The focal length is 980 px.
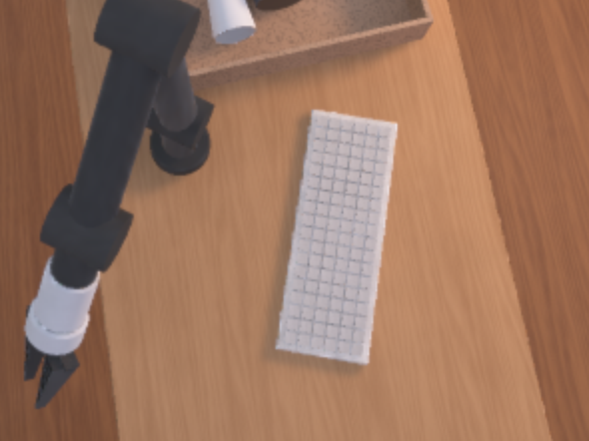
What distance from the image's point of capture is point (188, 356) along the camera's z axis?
1.41m

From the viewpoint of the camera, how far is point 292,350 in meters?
1.41

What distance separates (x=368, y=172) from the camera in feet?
4.82

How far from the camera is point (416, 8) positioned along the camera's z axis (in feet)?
4.91

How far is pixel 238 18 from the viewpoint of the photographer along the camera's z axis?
143.6cm

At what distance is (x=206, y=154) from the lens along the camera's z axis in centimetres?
143.1

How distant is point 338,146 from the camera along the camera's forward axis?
4.827ft

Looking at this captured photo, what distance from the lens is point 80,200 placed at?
965mm

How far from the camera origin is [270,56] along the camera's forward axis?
4.667ft
